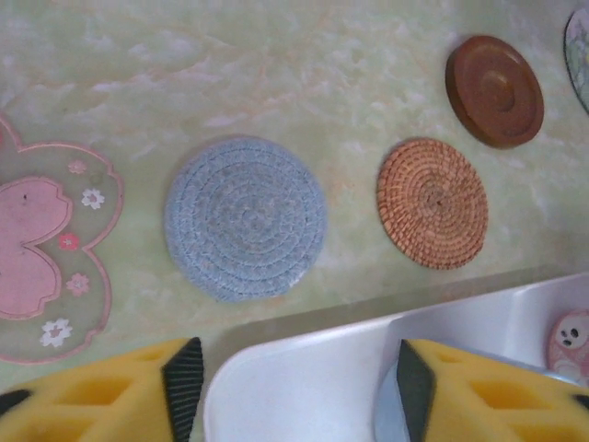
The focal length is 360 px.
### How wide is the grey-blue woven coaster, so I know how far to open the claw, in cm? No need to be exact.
10cm

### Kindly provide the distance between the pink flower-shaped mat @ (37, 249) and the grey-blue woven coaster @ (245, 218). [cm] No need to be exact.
12cm

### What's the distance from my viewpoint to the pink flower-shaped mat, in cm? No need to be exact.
19cm

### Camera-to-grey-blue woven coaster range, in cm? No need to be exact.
23cm

